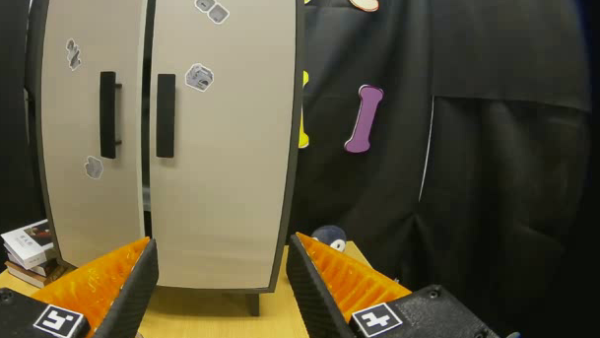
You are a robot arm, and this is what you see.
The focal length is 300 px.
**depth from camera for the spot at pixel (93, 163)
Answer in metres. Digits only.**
0.447

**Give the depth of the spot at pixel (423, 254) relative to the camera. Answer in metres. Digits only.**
1.272

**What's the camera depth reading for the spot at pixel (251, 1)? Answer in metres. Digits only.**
0.414

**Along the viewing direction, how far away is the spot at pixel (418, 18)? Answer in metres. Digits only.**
1.069

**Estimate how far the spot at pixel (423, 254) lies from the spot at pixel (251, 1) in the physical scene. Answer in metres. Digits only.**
1.350

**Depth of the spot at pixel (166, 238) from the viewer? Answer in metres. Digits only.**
0.510

